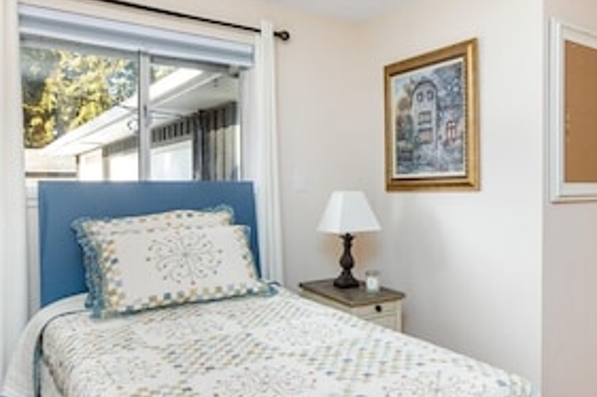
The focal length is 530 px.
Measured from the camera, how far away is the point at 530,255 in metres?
2.40

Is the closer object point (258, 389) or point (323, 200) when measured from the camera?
point (258, 389)

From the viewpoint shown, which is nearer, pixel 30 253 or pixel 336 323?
pixel 336 323

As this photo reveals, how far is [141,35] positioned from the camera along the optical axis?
3.05m

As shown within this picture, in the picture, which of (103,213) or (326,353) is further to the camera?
(103,213)

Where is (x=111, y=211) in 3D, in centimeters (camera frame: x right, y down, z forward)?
(-88, 6, 294)

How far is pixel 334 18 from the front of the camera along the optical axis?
3.57 metres

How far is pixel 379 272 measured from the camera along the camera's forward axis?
3.52 m

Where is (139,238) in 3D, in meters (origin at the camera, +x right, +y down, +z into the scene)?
(-0.67, 0.18, 2.61)

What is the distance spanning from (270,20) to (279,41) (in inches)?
5.3

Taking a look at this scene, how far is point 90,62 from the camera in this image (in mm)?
3087

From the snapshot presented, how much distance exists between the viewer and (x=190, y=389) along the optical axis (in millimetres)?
1615

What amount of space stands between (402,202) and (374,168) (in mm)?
369

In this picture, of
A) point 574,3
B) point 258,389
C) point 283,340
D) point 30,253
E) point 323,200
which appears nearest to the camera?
point 258,389

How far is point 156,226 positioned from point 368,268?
146 centimetres

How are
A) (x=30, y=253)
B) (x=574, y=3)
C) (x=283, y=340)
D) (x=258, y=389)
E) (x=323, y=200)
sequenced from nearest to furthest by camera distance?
1. (x=258, y=389)
2. (x=283, y=340)
3. (x=574, y=3)
4. (x=30, y=253)
5. (x=323, y=200)

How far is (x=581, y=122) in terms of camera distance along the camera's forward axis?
248 centimetres

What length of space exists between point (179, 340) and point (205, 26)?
1837mm

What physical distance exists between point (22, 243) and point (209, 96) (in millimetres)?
1262

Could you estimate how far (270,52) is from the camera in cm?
324

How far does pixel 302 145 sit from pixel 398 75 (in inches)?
29.9

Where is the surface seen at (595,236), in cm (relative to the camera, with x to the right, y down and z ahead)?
(161, 21, 257)

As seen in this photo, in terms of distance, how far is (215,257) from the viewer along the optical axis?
8.69ft
